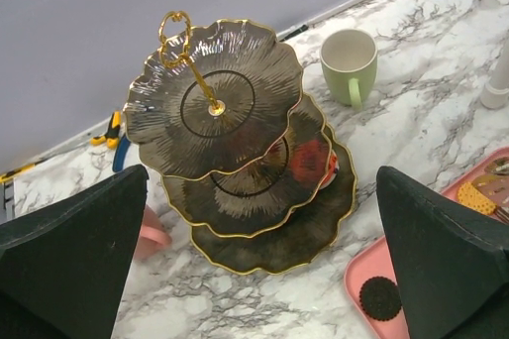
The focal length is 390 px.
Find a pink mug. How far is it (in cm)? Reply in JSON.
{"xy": [154, 239], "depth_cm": 47.9}
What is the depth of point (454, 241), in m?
0.085
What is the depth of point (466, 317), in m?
0.079
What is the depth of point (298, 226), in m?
0.520
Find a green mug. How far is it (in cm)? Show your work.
Pixel: (349, 53)
Endpoints: (348, 29), (348, 104)
Span in pixels = 104 - 29 = 75 px
Real span ~ 11.2 cm
Depth = focal length * real span / span in pixels = 390 * 11.2 / 75 = 58.2 cm
